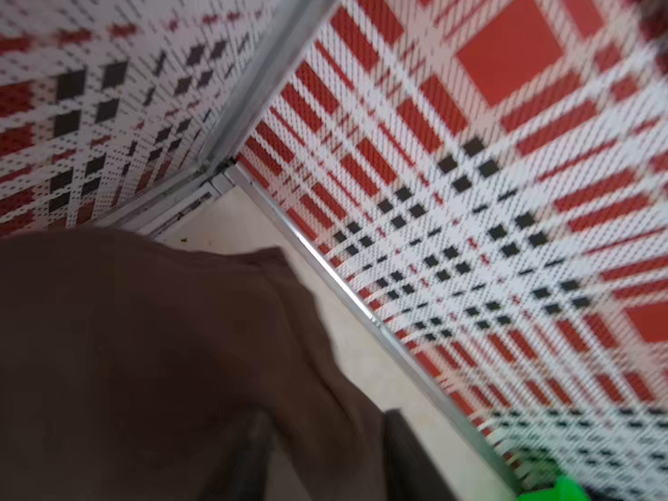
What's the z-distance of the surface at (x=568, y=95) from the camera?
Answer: 304 millimeters.
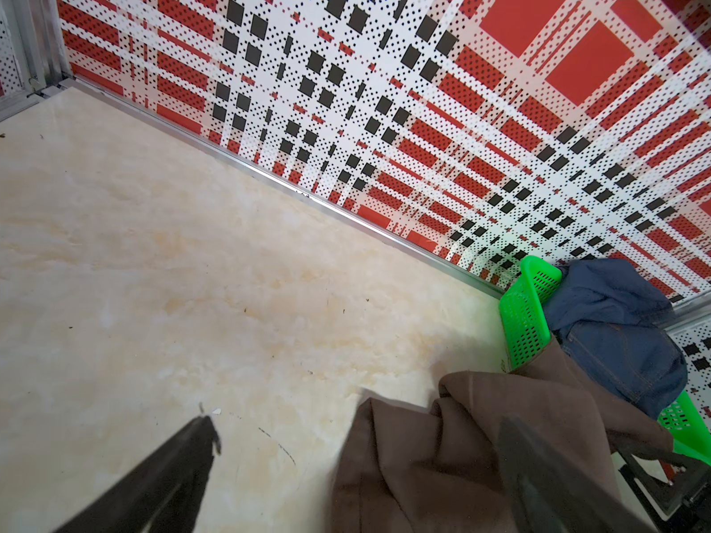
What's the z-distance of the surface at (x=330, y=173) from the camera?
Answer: 536 millimeters.
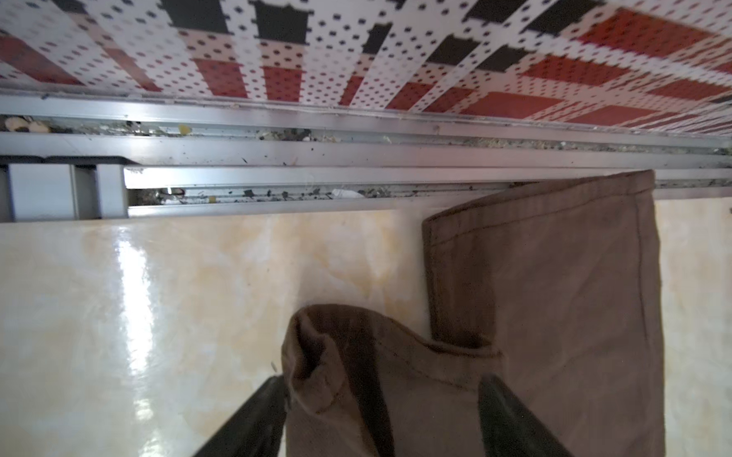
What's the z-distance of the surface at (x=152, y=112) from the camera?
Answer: 172 millimeters.
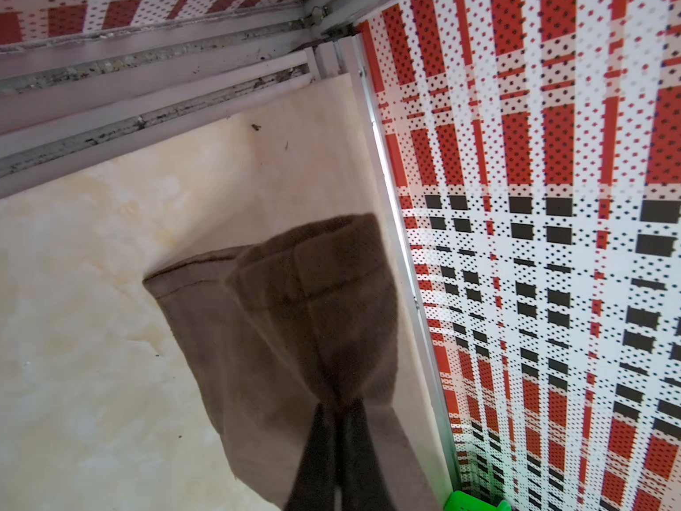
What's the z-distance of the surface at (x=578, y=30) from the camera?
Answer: 218 millimeters.
